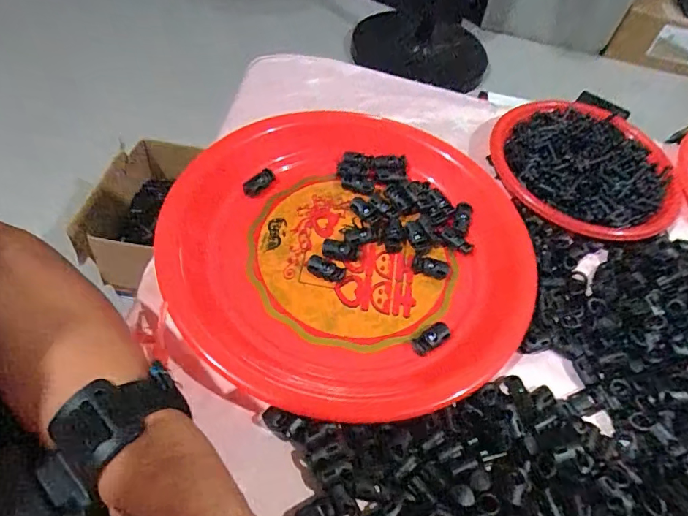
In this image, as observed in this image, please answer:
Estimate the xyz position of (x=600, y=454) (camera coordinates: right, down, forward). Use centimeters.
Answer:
(15.1, 11.5, 28.0)

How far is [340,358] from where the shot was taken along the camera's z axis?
0.996 feet

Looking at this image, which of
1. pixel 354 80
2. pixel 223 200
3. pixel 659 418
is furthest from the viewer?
pixel 354 80

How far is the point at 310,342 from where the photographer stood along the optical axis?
310mm

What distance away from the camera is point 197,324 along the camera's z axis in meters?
0.29

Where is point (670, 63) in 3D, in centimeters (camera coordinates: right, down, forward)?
(96.4, -57.4, 140.6)

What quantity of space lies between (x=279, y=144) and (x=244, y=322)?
0.16 metres

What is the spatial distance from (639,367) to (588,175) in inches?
6.45

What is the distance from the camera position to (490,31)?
1446 mm

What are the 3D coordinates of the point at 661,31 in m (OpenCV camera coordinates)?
(0.874, -0.625, 1.309)

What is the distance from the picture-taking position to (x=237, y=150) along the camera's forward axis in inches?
14.79

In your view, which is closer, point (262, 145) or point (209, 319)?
point (209, 319)

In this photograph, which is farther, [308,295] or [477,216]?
[477,216]

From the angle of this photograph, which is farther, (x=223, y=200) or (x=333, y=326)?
(x=223, y=200)

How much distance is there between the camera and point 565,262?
363 mm

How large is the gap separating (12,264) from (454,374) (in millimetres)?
251

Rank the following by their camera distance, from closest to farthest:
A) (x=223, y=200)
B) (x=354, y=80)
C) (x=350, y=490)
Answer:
(x=350, y=490) → (x=223, y=200) → (x=354, y=80)

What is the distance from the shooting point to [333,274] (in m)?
0.34

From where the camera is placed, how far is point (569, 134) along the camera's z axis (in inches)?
16.64

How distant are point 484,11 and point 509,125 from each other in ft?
3.87

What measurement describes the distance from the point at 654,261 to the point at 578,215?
6.3 cm

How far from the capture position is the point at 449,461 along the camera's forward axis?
27.1cm

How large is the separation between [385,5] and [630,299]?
49.99 inches
